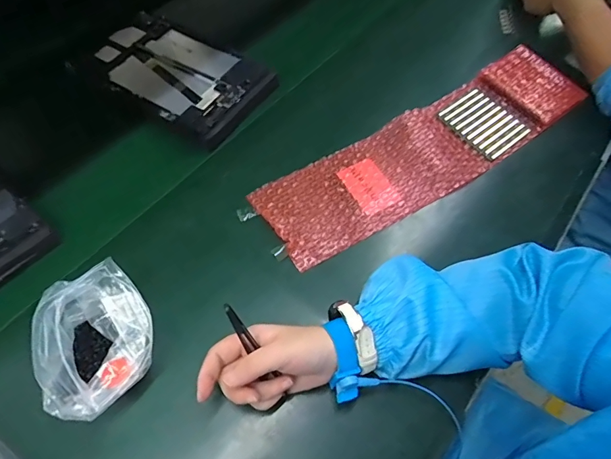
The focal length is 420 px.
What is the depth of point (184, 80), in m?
0.565
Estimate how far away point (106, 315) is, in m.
0.326
